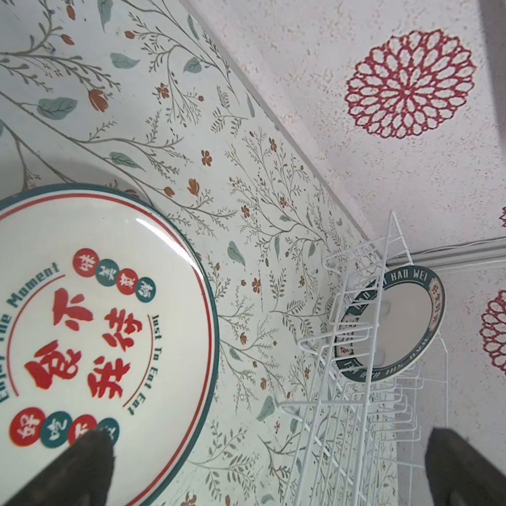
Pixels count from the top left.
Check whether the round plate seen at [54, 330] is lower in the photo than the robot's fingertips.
No.

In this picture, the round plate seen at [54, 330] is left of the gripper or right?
Measured against the claw, the round plate seen at [54, 330] lies left.

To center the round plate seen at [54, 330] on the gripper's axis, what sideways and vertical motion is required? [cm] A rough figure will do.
The alignment correction needed for the round plate seen at [54, 330] in the end effector's frame is 13 cm to the left and 5 cm down.

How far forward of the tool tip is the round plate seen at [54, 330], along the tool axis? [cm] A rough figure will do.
The along-axis distance from the fingertips to the round plate seen at [54, 330] works out to 12 cm.

